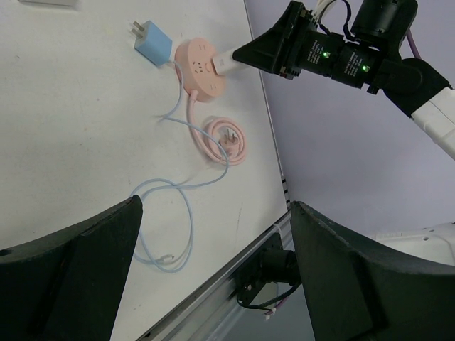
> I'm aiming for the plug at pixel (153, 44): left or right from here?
left
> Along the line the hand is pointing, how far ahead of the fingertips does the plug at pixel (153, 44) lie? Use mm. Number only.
289
